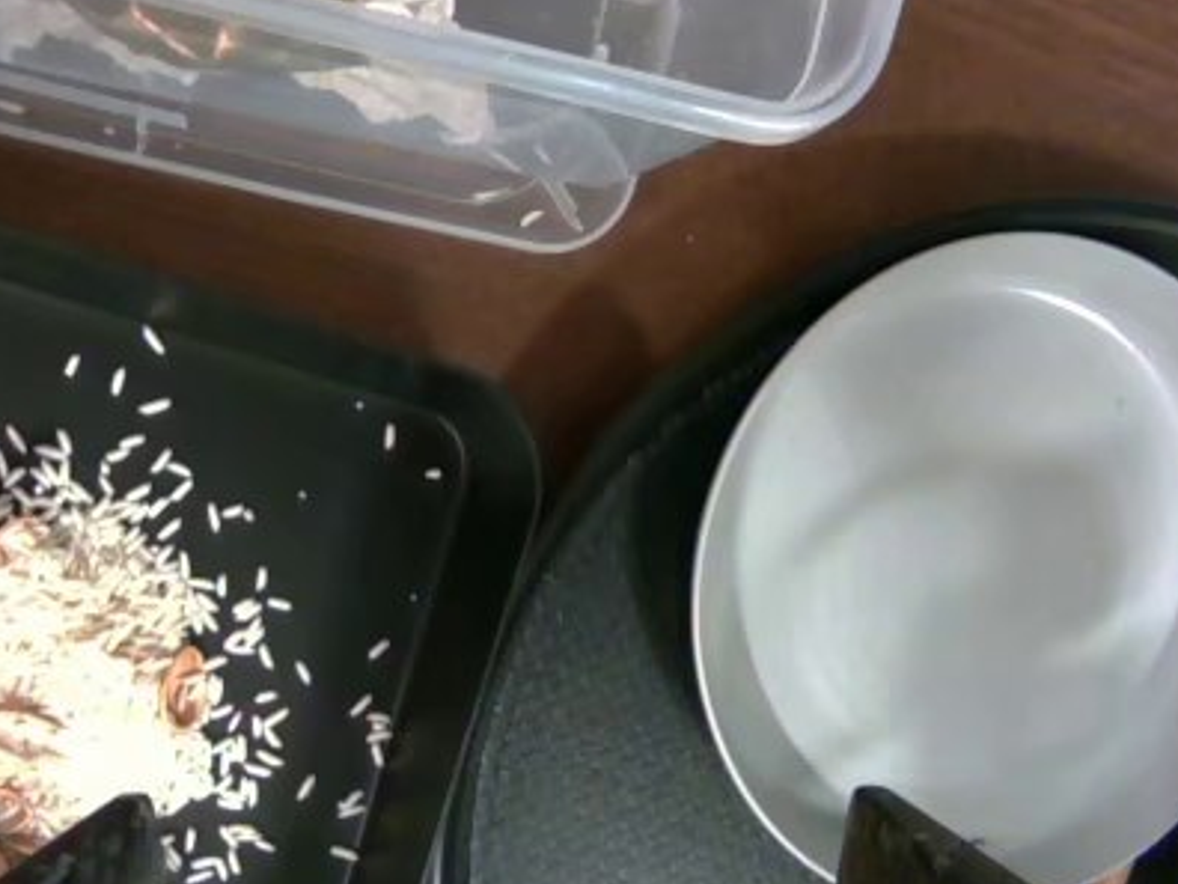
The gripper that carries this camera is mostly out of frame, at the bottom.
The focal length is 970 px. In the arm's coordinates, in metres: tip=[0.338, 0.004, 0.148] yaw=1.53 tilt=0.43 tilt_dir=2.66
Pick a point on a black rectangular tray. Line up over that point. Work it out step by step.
Black rectangular tray: pixel (391, 501)
Going straight down, the gripper lands at: (390, 592)
Offset right in the image ≈ 0.000 m
Offset up in the image ≈ 0.024 m
Image right, in the arm's axes = (cos(yaw), sin(yaw)) = (cos(1.53), sin(1.53)) = (0.041, 0.999)
Image up, in the arm's axes = (-sin(yaw), cos(yaw)) = (-0.999, 0.041)
Move = offset right · image right + offset up · image up = 0.000 · (0.041, 0.999) + 0.024 · (-0.999, 0.041) = (-0.024, 0.001) m
Target = tip + move = (0.338, 0.004) + (-0.024, 0.001) = (0.314, 0.005) m
Distance to move = √((-0.024)² + 0.001²) = 0.024 m
Lined up before the move (within 0.02 m)? 0.024 ≥ 0.02, so no
